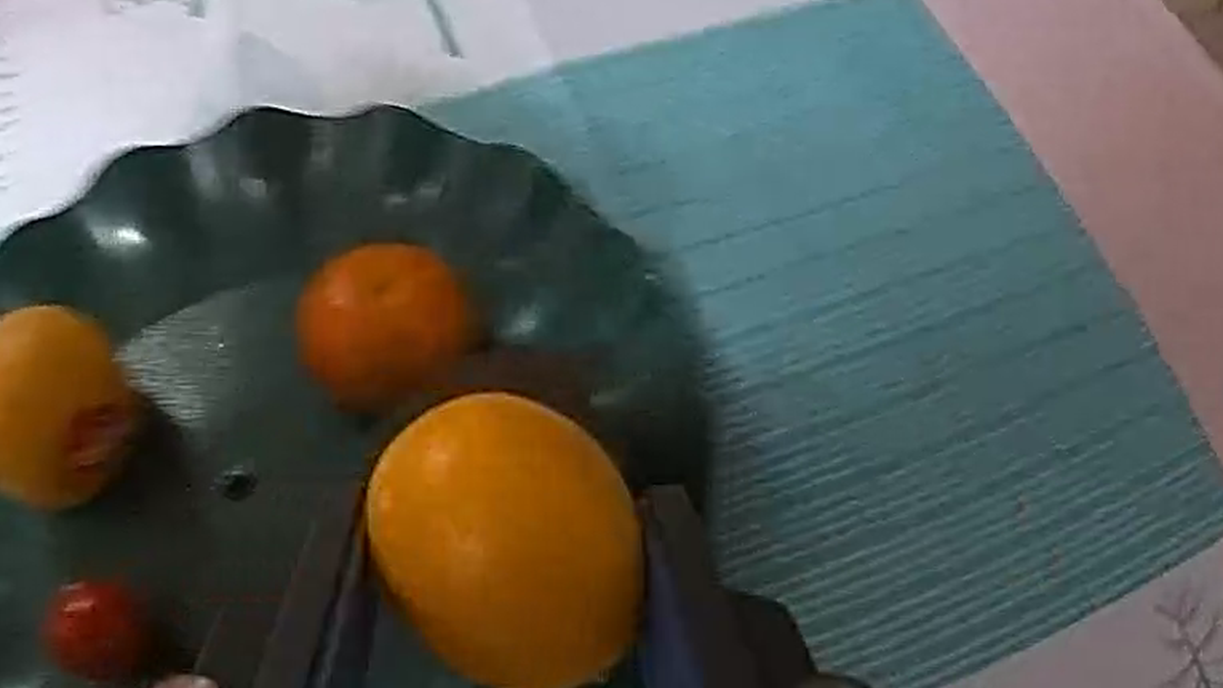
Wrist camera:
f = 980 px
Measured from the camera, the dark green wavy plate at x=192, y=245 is 11.6 inches away.
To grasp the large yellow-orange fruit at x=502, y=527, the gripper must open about 1.2 inches.
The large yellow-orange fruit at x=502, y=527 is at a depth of 4.1 inches.
